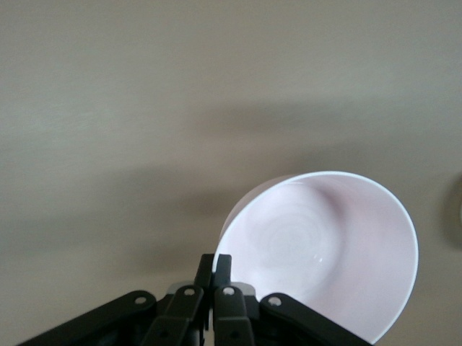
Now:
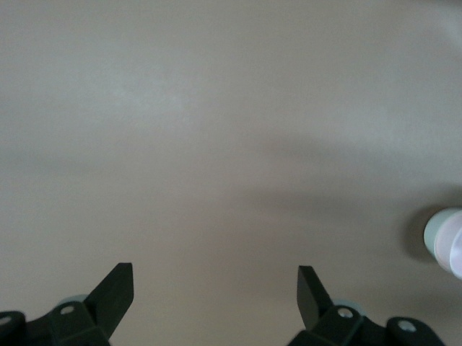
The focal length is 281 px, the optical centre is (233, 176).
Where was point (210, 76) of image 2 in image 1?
[68, 49]
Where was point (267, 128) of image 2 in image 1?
[193, 117]
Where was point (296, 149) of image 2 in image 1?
[248, 140]
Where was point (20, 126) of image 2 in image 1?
out of view
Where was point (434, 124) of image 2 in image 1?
[441, 52]
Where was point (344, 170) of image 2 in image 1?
[329, 153]
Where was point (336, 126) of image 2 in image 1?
[302, 88]
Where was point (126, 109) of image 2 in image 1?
out of view
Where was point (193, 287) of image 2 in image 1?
out of view
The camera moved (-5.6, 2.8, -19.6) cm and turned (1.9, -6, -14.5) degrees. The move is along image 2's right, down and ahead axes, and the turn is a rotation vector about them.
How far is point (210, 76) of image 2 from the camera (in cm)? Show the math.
Same point in image 1: (68, 49)
Lens distortion: small
Corrected for the turn = (68, 49) rotated by (-1.9, 6, 14.5) degrees = (140, 34)
Parallax in x = 140 - 210 = -70 px
Pixels from centre = 140 - 233 = -93 px
Depth = (focal length * move right - pixels from centre * move ahead) / parallax = (281 * (-5.6) - (-93) * (-19.6)) / (-70) = (-1573.6 - 1822.8) / (-70) = -3396.4 / (-70) = 48.5 cm
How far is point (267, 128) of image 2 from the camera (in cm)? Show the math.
Same point in image 1: (193, 117)
Lens distortion: small
Corrected for the turn = (193, 117) rotated by (-1.9, 6, 14.5) degrees = (237, 123)
Parallax in x = 237 - 267 = -30 px
Pixels from centre = 237 - 233 = 4 px
Depth = (focal length * move right - pixels from centre * move ahead) / parallax = (281 * (-5.6) - 4 * (-19.6)) / (-30) = (-1573.6 - (-78.4)) / (-30) = -1495.2 / (-30) = 49.8 cm
